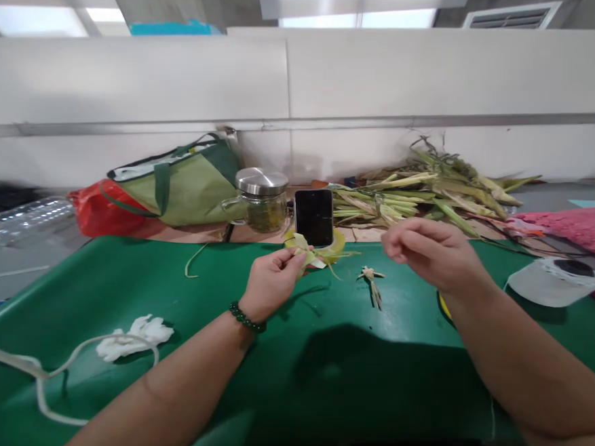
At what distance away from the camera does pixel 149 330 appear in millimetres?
301

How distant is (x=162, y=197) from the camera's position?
40.8 cm

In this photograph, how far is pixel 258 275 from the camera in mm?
263

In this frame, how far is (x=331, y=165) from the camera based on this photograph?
0.695 m

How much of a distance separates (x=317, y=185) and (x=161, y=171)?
1.636 feet

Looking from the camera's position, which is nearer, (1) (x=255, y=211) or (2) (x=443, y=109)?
(1) (x=255, y=211)

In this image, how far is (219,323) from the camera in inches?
9.45

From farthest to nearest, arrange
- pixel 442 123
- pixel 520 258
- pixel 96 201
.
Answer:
pixel 442 123 > pixel 96 201 > pixel 520 258

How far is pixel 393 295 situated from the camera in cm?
36.6

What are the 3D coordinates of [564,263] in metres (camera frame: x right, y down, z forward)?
(0.400, 0.081, 0.320)

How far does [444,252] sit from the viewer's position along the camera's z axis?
188mm

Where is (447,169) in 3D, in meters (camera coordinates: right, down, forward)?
(0.416, -0.197, 0.583)

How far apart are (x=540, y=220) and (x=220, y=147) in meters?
0.807

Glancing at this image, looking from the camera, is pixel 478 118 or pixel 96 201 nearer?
pixel 96 201

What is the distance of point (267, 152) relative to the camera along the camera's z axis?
631mm

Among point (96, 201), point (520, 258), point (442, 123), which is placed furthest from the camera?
point (442, 123)

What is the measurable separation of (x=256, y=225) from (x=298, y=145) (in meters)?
0.356

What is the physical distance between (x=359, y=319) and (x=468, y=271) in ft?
0.663

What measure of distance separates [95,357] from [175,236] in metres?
0.314

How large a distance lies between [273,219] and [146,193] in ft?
0.850

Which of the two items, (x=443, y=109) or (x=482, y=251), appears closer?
(x=482, y=251)

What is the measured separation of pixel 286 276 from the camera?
263 millimetres

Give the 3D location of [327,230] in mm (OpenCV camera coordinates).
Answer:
(61, 19, 431)
